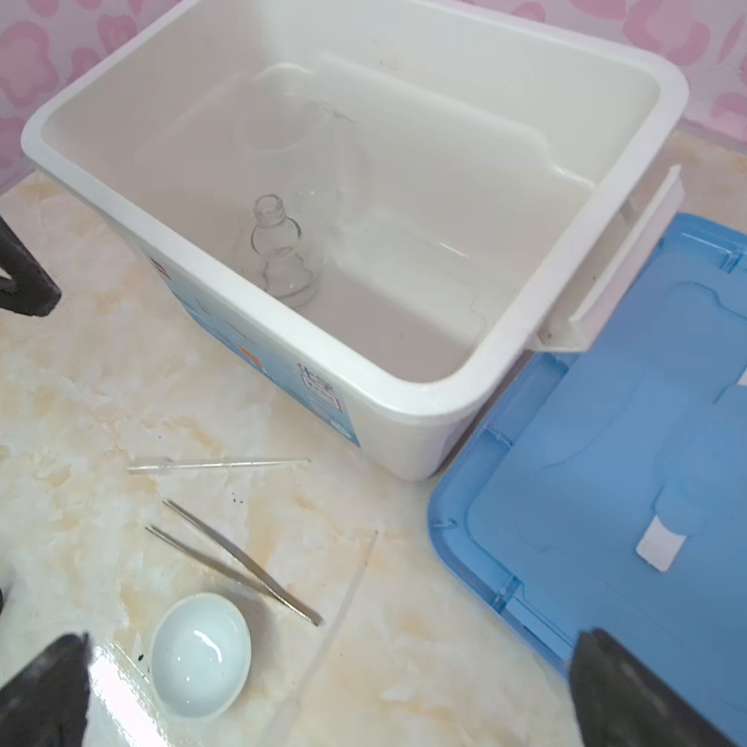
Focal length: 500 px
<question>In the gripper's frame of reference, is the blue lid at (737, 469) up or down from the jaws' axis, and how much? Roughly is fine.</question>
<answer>Go 10 centimetres down.</answer>
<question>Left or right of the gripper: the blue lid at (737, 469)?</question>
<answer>The answer is right.</answer>
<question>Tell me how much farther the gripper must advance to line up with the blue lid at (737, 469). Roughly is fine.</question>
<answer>That'd be 19 centimetres.</answer>
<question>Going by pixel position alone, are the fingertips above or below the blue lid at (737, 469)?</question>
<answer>In the 2D image, the fingertips are below the blue lid at (737, 469).</answer>
